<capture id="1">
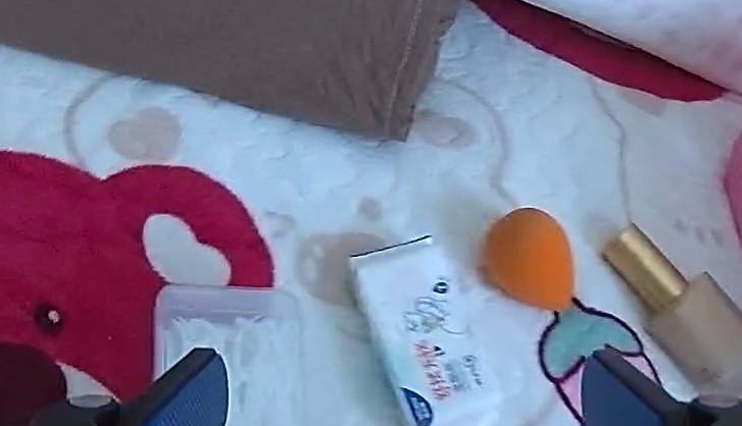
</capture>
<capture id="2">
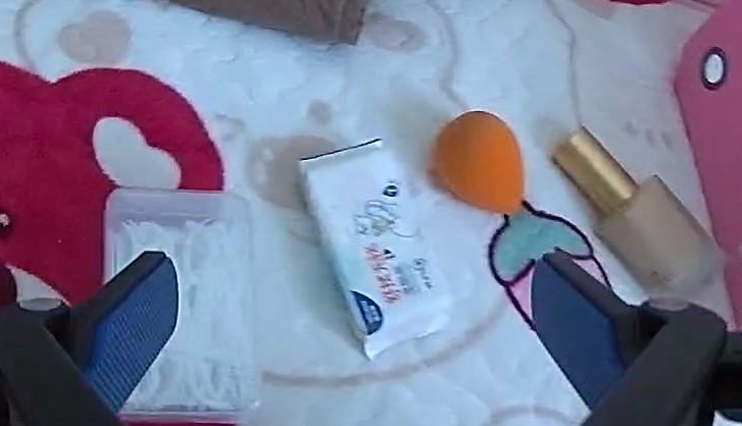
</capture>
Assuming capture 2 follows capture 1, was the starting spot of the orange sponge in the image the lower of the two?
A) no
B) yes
B)
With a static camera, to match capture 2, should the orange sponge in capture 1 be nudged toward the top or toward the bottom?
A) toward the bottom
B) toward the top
B)
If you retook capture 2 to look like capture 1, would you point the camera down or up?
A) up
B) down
A)
